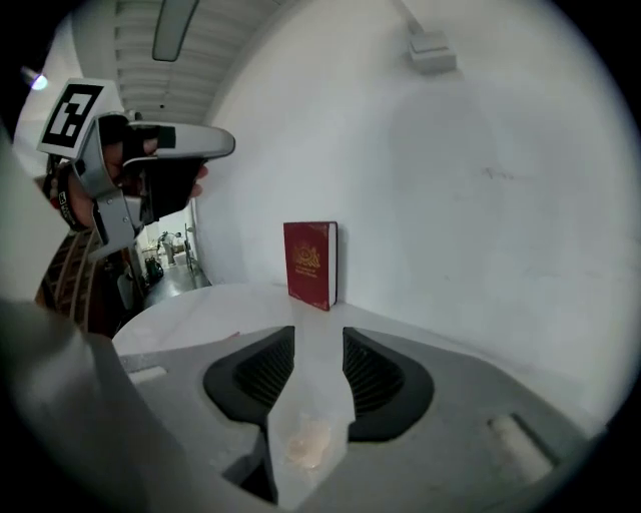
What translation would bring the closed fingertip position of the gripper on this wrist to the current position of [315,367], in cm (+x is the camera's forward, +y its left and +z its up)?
(11.7, -0.3, -14.0)

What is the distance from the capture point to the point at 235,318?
0.35 m

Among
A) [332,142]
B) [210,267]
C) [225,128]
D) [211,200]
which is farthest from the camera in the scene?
[210,267]

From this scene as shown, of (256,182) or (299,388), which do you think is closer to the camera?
(299,388)

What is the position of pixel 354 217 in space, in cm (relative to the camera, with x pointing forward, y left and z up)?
(34.1, -8.3, 8.4)

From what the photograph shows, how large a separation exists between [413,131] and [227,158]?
1.02 meters

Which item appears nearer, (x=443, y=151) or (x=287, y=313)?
(x=443, y=151)

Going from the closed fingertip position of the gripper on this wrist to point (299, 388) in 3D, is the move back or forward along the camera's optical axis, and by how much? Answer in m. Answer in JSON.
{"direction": "forward", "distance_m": 0.079}

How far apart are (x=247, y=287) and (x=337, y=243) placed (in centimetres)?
37.0

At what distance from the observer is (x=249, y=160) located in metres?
0.60

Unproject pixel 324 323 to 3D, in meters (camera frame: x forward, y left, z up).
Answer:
(0.335, -0.013, -0.161)

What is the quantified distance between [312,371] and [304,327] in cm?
11.4

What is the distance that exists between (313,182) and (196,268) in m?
3.72

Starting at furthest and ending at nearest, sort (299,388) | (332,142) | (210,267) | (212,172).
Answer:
(210,267)
(212,172)
(332,142)
(299,388)

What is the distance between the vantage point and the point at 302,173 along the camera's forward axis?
1.349 ft

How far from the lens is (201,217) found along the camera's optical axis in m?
1.66

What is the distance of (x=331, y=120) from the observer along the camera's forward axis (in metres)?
0.31

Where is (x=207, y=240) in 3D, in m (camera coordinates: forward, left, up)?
(1.567, 1.310, 0.156)

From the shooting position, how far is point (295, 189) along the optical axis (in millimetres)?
444

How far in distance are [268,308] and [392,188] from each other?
0.42 meters

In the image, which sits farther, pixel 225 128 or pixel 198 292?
pixel 225 128

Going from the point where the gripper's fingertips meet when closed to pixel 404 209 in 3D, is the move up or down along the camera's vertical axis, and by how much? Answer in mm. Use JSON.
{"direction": "up", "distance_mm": 139}

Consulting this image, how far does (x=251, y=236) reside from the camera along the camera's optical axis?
2.338 feet

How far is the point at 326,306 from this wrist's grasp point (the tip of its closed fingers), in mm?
280

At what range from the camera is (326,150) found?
0.34m

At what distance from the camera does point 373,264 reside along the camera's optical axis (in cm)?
33.4

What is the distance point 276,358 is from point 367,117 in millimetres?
420
